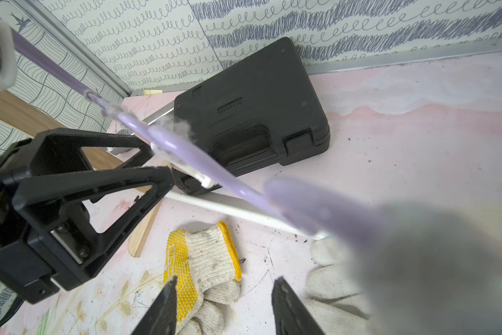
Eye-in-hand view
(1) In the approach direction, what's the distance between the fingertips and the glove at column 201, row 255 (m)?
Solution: ~0.150 meters
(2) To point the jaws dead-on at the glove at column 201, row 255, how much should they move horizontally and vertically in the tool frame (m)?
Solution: left: 0.031 meters, then down: 0.138 meters
